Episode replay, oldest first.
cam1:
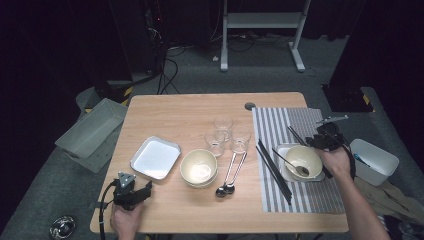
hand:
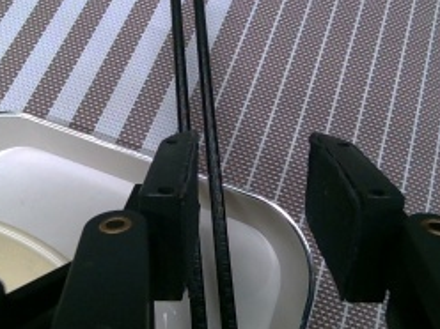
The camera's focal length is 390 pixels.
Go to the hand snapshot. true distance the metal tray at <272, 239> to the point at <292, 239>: 10mm
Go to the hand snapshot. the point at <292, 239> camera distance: 145mm
